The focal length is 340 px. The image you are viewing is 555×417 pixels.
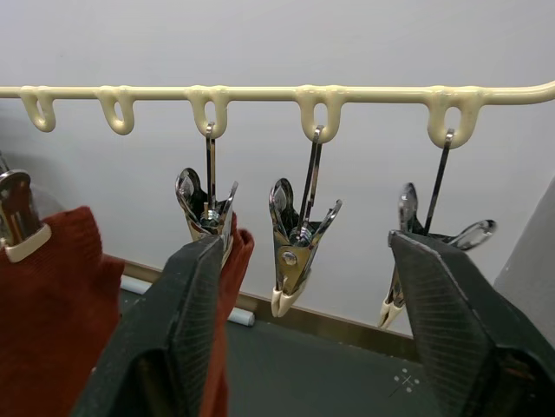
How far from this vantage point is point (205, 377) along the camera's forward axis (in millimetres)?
80

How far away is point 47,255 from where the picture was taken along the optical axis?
18.7 cm

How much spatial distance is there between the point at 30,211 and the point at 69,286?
0.179ft

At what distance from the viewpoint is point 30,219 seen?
175 mm

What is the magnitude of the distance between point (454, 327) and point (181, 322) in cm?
5.5

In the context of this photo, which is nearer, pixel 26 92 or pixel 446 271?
pixel 446 271

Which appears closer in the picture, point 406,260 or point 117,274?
point 406,260

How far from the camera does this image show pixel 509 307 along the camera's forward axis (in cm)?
6.5

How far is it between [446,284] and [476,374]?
1.8cm

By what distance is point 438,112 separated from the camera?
0.419 feet

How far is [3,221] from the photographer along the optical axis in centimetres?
16.4

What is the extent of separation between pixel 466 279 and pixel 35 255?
0.204 m

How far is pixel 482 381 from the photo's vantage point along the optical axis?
6.3cm

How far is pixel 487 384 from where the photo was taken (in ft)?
0.206

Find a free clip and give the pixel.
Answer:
[293,251]

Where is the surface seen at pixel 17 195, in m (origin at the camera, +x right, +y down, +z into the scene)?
(-0.129, -0.006, 0.166)

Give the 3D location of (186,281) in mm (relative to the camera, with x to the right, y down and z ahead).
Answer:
(-20, 16, 73)
